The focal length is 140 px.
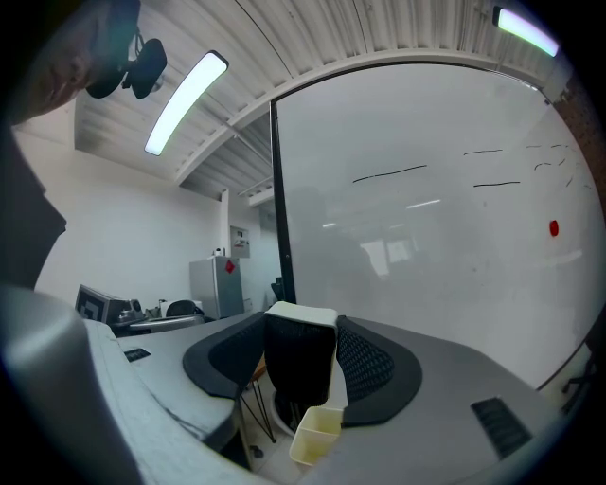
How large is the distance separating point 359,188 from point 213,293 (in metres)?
2.391

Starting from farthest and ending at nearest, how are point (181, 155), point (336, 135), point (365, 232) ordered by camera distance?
point (181, 155) → point (336, 135) → point (365, 232)

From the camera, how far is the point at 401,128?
21.4 centimetres

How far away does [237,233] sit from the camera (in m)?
3.229

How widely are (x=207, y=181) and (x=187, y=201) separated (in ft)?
2.184

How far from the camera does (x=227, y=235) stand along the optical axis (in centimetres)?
296.8

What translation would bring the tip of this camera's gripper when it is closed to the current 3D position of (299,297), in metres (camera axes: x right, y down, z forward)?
(0.004, 0.049, 0.142)

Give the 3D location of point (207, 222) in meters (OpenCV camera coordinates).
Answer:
(-2.059, -0.429, 2.821)

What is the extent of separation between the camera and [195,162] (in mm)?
1869

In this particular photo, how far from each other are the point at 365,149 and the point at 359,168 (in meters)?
0.047

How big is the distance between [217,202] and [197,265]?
174.1 cm

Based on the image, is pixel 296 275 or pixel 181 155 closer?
pixel 296 275

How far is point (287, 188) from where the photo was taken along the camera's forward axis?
0.291 meters

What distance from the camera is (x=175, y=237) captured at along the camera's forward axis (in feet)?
6.958

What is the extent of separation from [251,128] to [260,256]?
2.948 m

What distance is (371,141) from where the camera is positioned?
0.236 meters

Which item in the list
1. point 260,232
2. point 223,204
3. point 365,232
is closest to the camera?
point 365,232

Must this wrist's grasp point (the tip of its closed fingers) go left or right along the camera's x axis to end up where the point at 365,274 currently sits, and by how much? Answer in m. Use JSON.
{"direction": "right", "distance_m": 0.108}

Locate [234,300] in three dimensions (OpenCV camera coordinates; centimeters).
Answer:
(-114.7, 101.4, 222.6)

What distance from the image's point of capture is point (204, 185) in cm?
285.9

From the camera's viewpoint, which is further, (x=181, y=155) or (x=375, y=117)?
(x=181, y=155)

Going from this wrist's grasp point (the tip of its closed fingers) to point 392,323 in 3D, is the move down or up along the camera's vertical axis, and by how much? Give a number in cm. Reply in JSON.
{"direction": "down", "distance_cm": 7.6}

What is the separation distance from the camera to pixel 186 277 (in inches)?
84.34

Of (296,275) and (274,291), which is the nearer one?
(296,275)

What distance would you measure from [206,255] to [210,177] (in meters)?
1.691

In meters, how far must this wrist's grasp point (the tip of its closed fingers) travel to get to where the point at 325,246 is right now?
0.155

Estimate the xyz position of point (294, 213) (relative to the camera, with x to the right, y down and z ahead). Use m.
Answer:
(-0.015, -0.055, 0.278)
